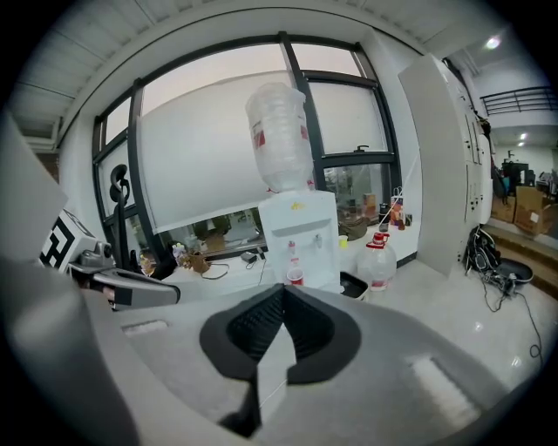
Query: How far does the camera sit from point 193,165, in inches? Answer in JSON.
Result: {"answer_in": 38.7}
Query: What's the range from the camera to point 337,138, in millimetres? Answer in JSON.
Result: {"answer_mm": 1032}
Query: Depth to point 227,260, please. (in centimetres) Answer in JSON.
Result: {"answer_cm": 109.2}
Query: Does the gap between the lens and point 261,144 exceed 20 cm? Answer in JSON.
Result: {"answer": true}
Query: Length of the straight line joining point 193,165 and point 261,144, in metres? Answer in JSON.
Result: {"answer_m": 0.863}
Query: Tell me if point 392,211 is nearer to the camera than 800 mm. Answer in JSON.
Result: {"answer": false}
